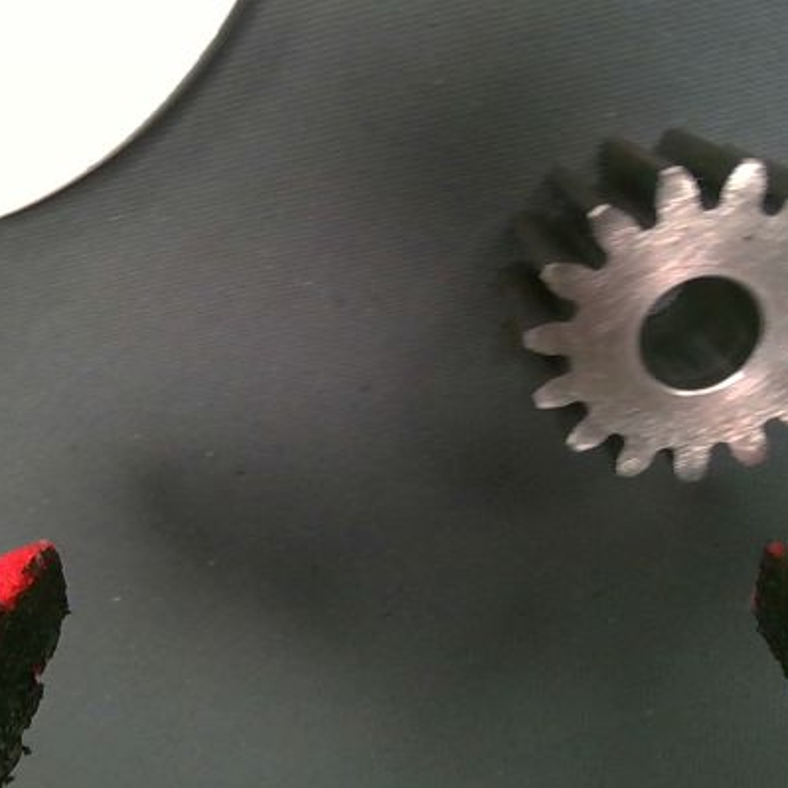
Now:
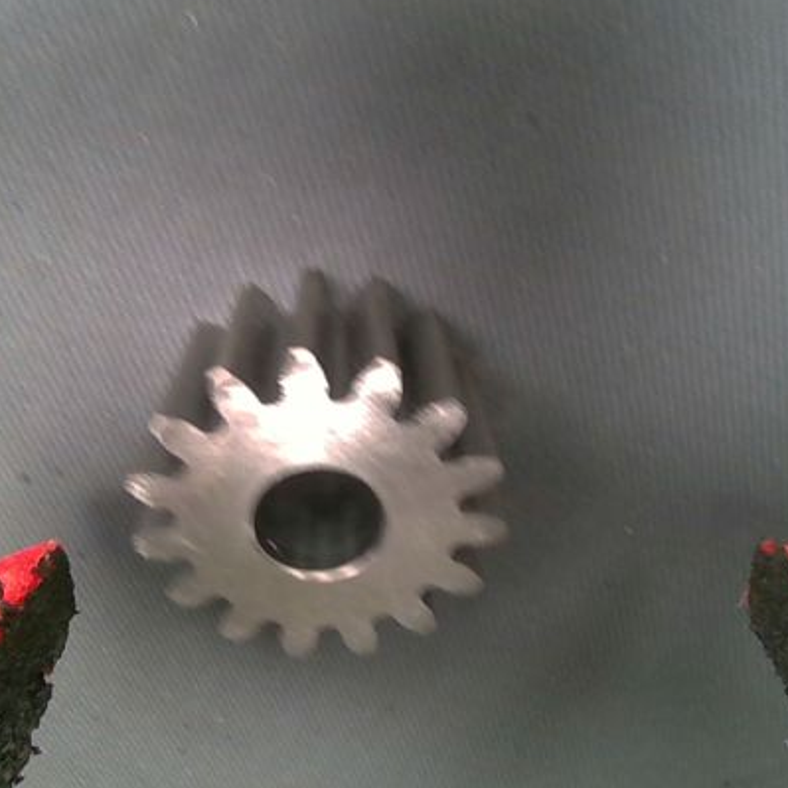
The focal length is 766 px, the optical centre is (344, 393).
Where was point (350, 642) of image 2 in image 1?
[678, 463]
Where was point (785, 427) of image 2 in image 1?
out of view
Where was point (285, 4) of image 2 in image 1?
out of view
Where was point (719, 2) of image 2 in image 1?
out of view
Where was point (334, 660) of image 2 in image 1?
[562, 534]
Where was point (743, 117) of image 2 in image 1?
out of view
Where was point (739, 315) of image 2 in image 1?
out of view
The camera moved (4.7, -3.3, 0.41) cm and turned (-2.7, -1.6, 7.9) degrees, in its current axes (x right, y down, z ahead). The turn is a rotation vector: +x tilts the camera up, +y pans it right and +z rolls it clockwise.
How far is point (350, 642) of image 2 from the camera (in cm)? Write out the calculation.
Match in image 1: (678, 463)
Lens distortion: small
With the camera's turn undone = (678, 463) rotated by (2.7, 1.6, -7.9) degrees = (707, 379)
Disparity in x = 707 - 350 = 357 px
Pixels from centre = 707 - 344 = 363 px
Depth = (focal length * move right - pixels from centre * move ahead) / disparity = (766 * 4.7 - 363 * 0.41) / 357 = (3600.2 - 148.83) / 357 = 3451.37 / 357 = 9.7 cm
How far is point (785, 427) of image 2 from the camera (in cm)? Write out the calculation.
Match in image 1: out of view, so can't triangulate
Estimated depth: about 10.9 cm
